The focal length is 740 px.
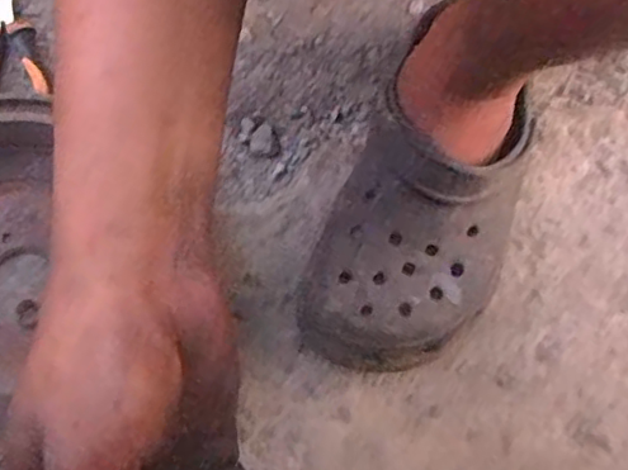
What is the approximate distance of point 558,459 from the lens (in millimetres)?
510

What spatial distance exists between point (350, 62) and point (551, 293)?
0.695 feet

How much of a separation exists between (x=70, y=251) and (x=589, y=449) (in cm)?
40.1

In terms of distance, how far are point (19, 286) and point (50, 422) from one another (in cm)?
28.5

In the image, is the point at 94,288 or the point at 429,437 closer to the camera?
the point at 94,288

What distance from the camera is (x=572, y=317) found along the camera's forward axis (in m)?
0.53

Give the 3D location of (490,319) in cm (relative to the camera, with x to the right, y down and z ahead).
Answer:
(11.1, 5.6, 52.1)

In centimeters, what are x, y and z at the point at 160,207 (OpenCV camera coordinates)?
(-5.2, -0.9, 24.0)

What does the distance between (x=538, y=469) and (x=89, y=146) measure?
0.39 meters

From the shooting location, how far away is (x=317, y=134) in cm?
53.6

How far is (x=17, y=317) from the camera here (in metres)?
0.46

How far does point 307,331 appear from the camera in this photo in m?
0.46

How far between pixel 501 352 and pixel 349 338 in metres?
0.12

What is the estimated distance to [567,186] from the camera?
551 millimetres

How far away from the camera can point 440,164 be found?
46.0cm

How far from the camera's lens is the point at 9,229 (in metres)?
0.47

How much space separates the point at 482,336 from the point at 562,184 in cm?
12.2

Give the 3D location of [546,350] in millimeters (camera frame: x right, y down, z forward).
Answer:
(145, 76, 523)

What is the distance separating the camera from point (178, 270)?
23.9 cm

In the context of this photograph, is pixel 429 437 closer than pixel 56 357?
No
